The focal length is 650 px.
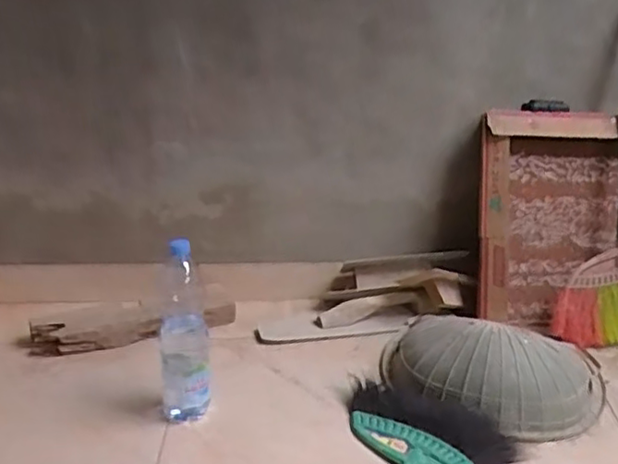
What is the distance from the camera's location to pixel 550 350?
3.948ft

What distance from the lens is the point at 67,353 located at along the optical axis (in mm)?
1403

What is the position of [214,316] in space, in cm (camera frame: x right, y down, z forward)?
(-22.2, 20.0, 154.9)

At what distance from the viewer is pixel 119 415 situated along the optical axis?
1.22m

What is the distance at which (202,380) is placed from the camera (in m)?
1.14

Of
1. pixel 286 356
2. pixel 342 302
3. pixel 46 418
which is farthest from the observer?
pixel 342 302

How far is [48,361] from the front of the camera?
54.83 inches

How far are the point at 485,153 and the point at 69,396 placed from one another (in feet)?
3.40

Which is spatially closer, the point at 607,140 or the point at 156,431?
the point at 156,431

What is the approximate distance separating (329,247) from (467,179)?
0.42m

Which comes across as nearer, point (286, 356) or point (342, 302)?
point (286, 356)

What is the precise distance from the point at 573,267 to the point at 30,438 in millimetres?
1206

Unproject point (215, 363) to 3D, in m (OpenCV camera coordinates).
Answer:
(-0.189, 0.268, 1.335)

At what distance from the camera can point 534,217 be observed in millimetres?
1540

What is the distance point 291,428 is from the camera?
116.4 centimetres

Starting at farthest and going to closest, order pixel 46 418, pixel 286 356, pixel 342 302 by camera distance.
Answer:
pixel 342 302 → pixel 286 356 → pixel 46 418

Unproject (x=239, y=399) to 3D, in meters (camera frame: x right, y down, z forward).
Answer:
(-0.130, 0.317, 1.236)

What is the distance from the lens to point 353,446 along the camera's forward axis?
112.3cm

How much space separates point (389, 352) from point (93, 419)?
588mm

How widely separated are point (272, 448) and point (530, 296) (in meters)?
0.73

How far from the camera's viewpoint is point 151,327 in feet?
4.64

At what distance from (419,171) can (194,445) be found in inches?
35.16
